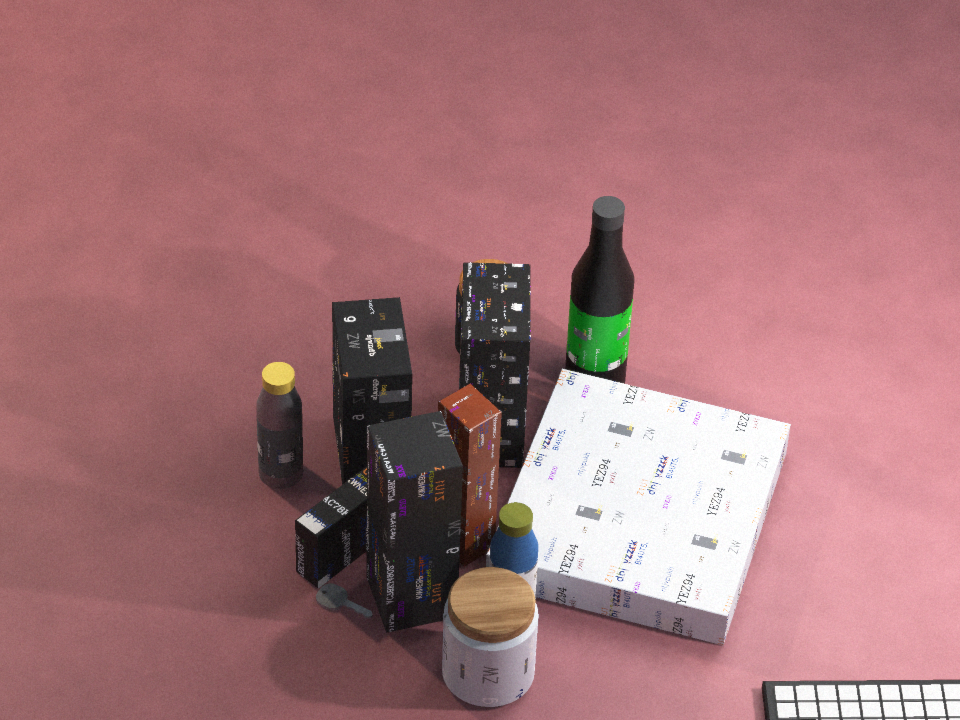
<question>Judge whether the spot at pixel (463, 608) lies more than 1.4 m away from the camera.</question>
<answer>Yes.</answer>
<question>Say the depth of the key at (338, 600). Use metres. Answer in a sentence.</question>
<answer>From where the picture was taken, the key at (338, 600) is about 2.84 m away.</answer>
<question>Relative to the jar at (489, 637), how far back does the spot at pixel (523, 236) sit? Use metres. Answer in a sentence.</question>
<answer>Along the depth axis, the spot at pixel (523, 236) lies beyond the jar at (489, 637) by 0.49 m.</answer>
<question>Which is closer to the camera if you compare the box at (498, 346) and the spot at pixel (564, 26)? Answer in a sentence.</question>
<answer>Of the box at (498, 346) and the spot at pixel (564, 26), the camera is closer to the box at (498, 346).</answer>
<question>What's the range from the camera to the bottle at (601, 298)? Use metres. Answer in a sentence.</question>
<answer>The bottle at (601, 298) appears at a camera distance of 2.93 m.</answer>
